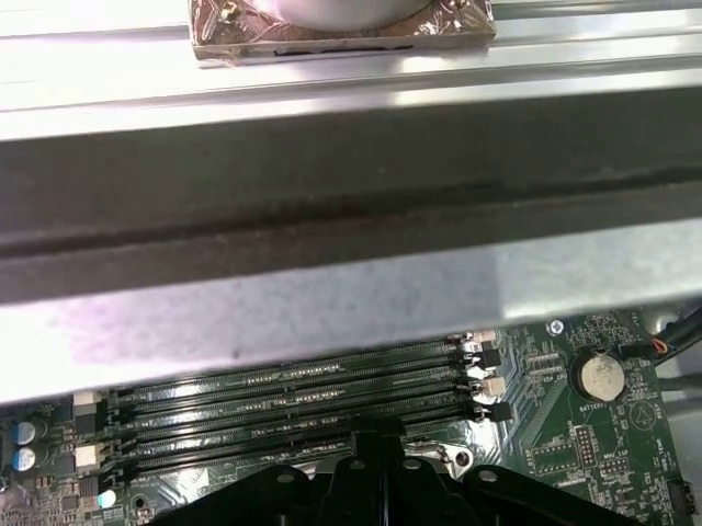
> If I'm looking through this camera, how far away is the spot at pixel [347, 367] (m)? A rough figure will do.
Its depth is about 0.18 metres.
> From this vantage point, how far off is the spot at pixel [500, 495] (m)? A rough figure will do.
Roughly 0.10 metres.
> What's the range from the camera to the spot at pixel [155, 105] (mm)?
About 214 millimetres from the camera.
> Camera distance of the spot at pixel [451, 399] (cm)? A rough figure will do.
Estimated at 18 centimetres.
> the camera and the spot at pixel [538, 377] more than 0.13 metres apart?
yes
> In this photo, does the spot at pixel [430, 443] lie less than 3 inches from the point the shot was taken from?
no
